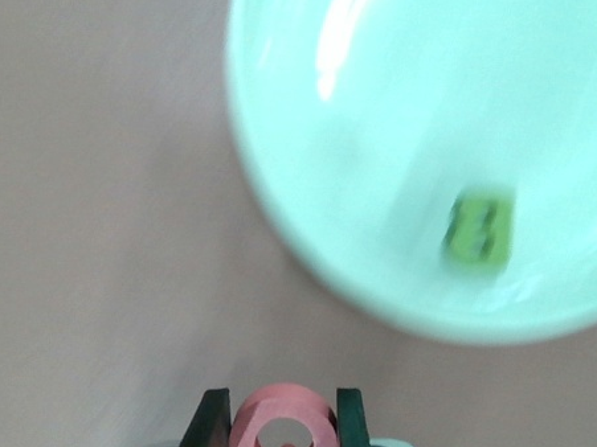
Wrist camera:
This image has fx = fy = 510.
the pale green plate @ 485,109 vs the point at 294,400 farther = the pale green plate @ 485,109
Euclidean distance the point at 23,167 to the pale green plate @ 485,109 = 184 mm
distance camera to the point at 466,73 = 197 mm
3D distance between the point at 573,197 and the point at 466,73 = 67 mm
